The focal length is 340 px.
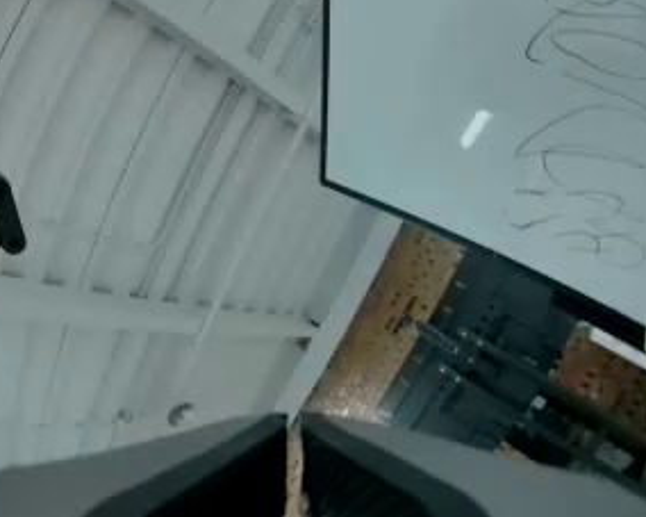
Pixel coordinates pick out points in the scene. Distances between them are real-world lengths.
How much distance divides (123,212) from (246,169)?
0.808m

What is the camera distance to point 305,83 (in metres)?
2.097

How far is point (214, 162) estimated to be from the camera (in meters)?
1.908

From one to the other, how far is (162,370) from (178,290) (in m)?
0.683

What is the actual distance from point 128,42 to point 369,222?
238.6 cm

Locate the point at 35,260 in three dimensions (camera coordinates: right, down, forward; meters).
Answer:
(-1.445, 0.033, 1.390)

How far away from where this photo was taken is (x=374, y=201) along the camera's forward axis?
749mm

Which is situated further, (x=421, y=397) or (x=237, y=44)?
(x=421, y=397)

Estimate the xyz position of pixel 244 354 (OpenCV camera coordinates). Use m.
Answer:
(-0.684, 0.854, 2.936)

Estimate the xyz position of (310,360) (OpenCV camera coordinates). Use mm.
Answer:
(-113, 999, 3282)

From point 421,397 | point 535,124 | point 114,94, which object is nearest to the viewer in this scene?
point 535,124

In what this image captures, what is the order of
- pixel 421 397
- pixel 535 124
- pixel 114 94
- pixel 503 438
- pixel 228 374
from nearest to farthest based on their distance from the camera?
pixel 535 124 < pixel 114 94 < pixel 503 438 < pixel 421 397 < pixel 228 374

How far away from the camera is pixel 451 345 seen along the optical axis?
1778 millimetres

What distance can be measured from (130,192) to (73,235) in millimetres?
377

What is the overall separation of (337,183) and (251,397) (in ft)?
10.085

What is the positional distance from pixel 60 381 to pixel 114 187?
1.284m

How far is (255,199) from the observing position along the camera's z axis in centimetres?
225.8

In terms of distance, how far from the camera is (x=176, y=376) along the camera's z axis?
236.5 centimetres

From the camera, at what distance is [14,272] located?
4.358 ft

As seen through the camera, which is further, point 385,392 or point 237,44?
point 385,392

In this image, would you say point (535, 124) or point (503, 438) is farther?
point (503, 438)

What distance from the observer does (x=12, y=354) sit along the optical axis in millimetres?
1440

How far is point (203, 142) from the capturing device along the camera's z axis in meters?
1.802
